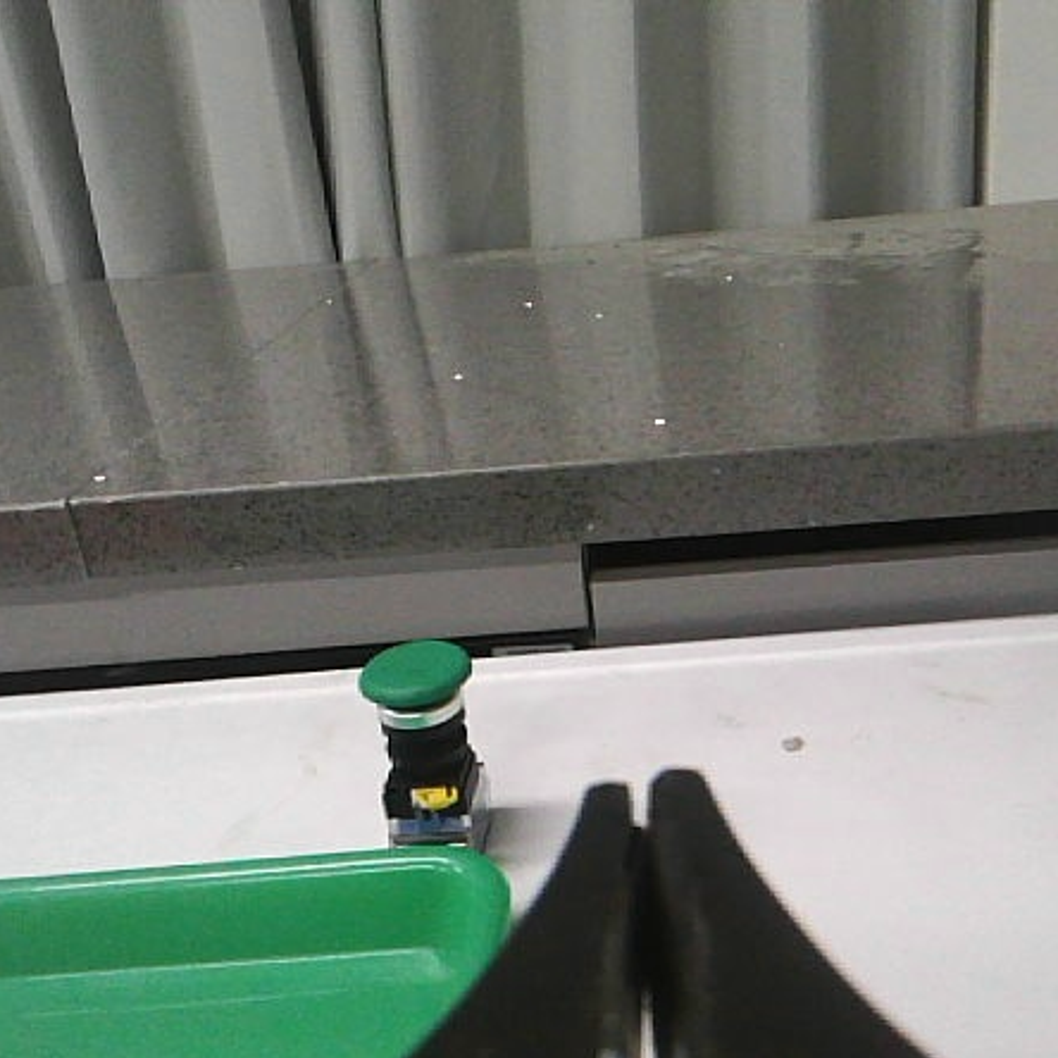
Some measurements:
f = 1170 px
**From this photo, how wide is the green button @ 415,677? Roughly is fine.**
4cm

